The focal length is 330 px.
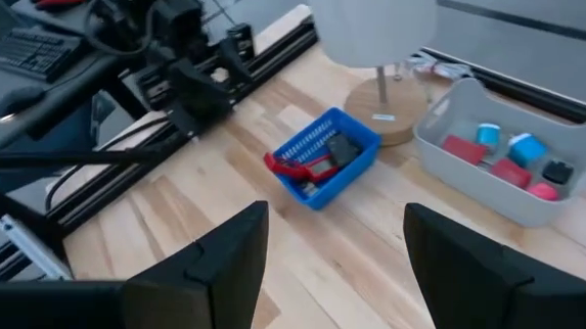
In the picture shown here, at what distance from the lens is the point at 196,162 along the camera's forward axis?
0.661 meters

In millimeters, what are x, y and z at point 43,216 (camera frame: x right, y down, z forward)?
(-448, 92, 612)

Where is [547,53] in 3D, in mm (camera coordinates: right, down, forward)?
(1429, -623, 1774)

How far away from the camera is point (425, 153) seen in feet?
1.480

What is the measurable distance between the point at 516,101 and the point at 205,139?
57.7cm

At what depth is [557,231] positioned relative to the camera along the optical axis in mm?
394

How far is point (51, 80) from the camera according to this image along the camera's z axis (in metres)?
0.915

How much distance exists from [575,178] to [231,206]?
0.488 metres

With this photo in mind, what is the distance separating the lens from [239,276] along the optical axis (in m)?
0.076

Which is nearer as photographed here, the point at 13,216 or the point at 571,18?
the point at 13,216

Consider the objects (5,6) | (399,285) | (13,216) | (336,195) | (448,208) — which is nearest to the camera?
(399,285)

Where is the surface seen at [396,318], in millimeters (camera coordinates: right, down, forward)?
(124, 184, 394)

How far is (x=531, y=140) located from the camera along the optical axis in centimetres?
43.3

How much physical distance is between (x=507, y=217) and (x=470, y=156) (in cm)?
9.1

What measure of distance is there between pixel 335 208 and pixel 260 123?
262mm

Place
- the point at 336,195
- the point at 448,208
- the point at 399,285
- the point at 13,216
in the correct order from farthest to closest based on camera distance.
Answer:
the point at 13,216 > the point at 336,195 > the point at 448,208 > the point at 399,285

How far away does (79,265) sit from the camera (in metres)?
0.597

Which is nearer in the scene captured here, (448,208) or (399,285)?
(399,285)

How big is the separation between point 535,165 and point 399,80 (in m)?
0.254

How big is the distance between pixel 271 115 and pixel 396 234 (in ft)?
1.148

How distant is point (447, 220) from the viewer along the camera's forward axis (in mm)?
88

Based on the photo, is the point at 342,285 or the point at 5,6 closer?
the point at 342,285

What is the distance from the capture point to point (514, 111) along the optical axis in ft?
1.477
